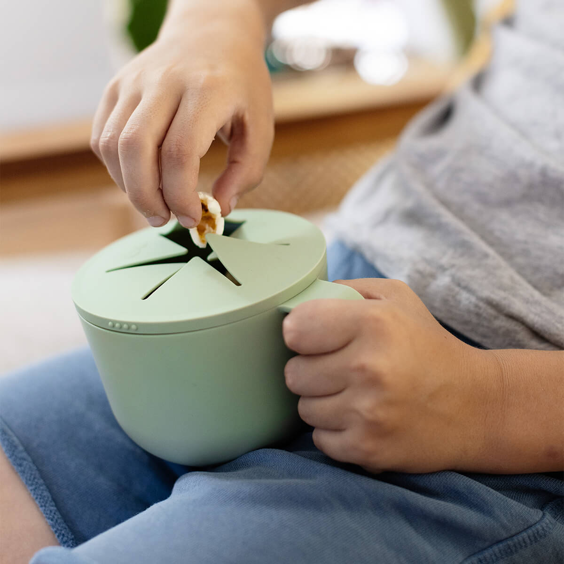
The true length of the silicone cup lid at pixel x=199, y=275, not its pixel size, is 9cm.
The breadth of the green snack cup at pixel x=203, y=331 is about 9cm.
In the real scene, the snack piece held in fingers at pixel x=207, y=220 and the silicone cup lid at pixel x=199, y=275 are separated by 4cm, point to point.
